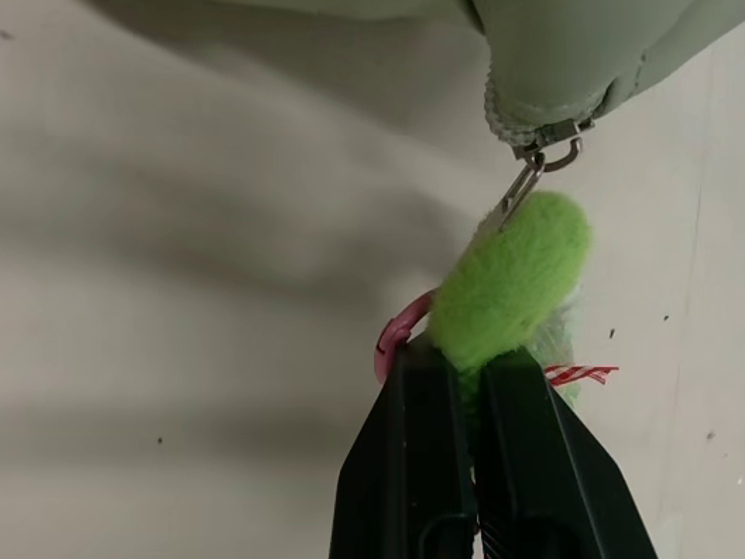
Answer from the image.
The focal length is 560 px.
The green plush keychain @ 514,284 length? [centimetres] In the real world, the longest dimension of the green plush keychain @ 514,284 is about 2.9 centimetres.
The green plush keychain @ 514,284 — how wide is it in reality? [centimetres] The green plush keychain @ 514,284 has a width of 1.5 centimetres.
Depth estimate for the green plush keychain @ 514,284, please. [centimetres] The camera sees the green plush keychain @ 514,284 at a depth of 7.8 centimetres.
